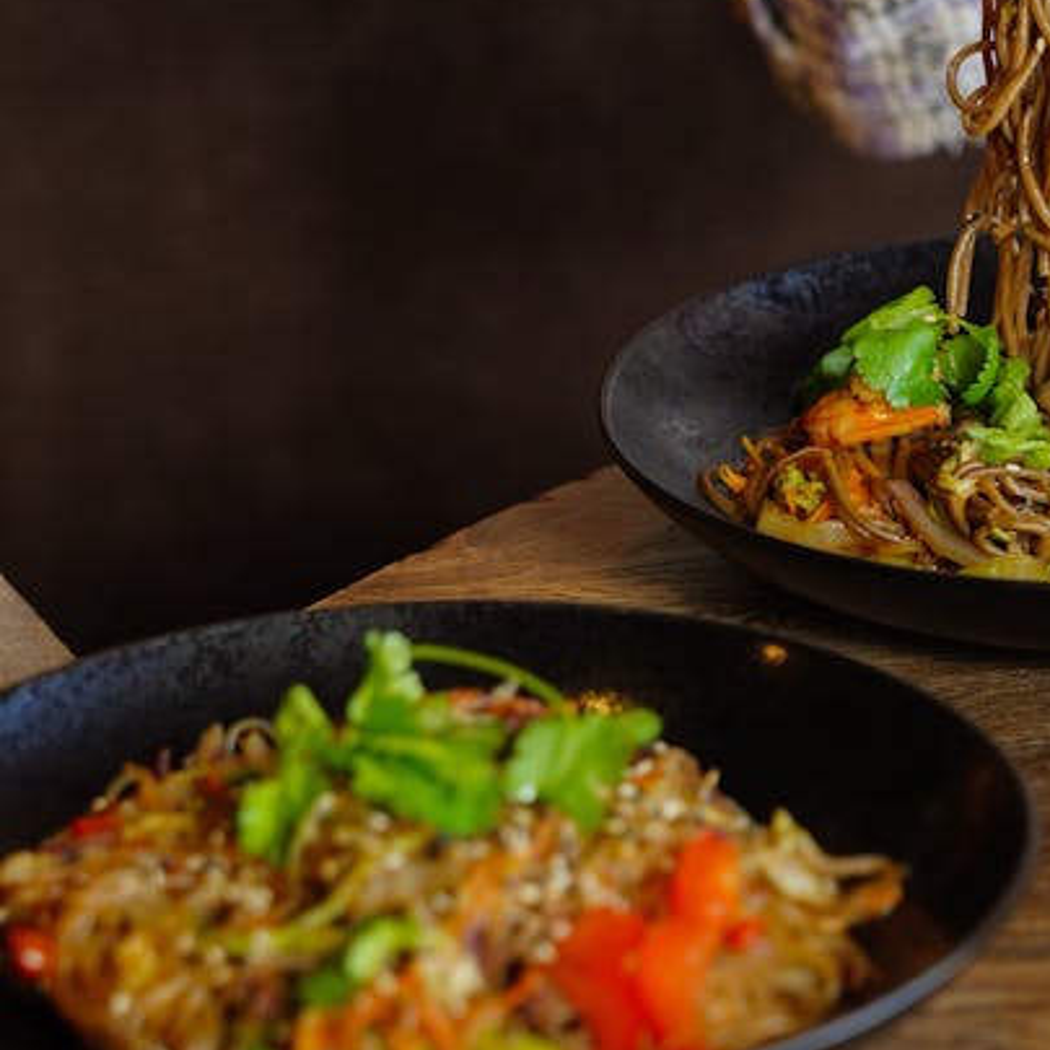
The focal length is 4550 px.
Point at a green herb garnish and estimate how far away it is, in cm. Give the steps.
Position in the image: (434, 750)
Endpoints: (242, 792), (657, 735)
Size in pixels = √((657 − 242)² + (792 − 735)²) = 419 px
Real size ≈ 9.0 cm
Depth = focal length × real size / size in pixels = 4550 × 9.0 / 419 = 97.7 cm
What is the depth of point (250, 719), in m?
1.036
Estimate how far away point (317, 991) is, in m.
0.922
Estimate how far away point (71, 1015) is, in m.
0.931
